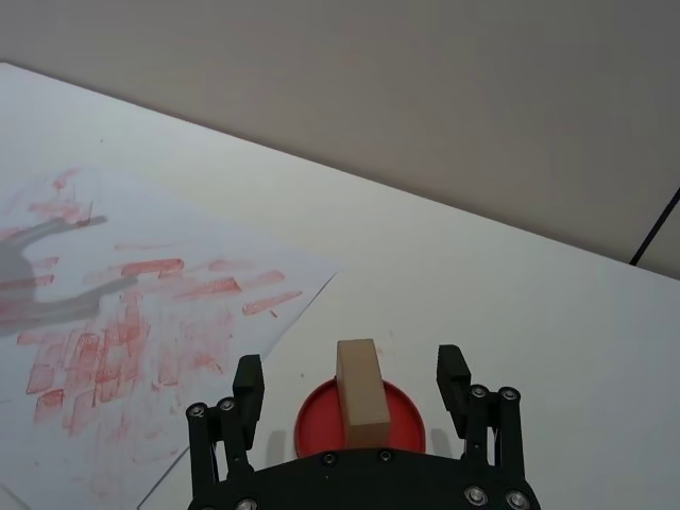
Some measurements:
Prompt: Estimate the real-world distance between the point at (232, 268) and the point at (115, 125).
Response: 28.1 cm

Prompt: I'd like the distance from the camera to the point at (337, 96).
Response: 38.4 cm

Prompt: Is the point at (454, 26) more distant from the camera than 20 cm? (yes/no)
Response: yes

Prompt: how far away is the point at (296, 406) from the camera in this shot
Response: 22.8 cm

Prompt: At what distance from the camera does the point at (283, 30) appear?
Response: 37.2 cm

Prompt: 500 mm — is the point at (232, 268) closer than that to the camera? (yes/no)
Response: yes

